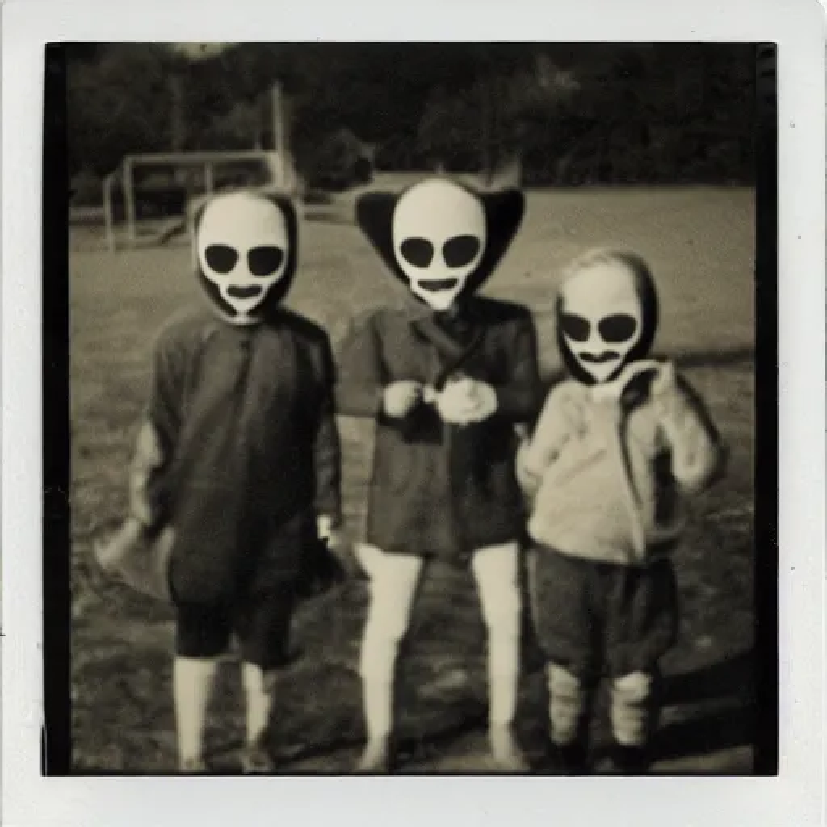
* **estimated width of the mask with pointed ear @ (441,236) (m):** 0.30
* **the white sock @ (193,703) width estimate (m):** 0.07
* **distance from camera to the jacket sleeve @ (157,433) (m):** 2.61
* **the jacket sleeve @ (157,433) real-world length (m):** 0.37
